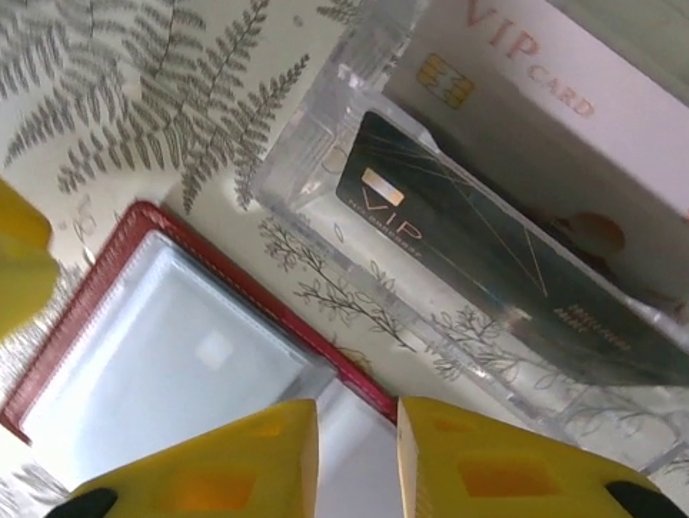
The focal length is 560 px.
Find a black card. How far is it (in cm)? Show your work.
Position in the image: (482, 248)
Opposite edges: (354, 148), (657, 384)
Size in pixels = √((657 − 354)² + (384 − 148)²) = 384 px
Physical size ≈ 8.3 cm
Distance = focal length × physical size ÷ size in pixels = 560 × 8.3 ÷ 384 = 12.1 cm
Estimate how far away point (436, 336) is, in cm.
16.6
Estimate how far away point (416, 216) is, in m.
0.134
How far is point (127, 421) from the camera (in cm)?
17.9
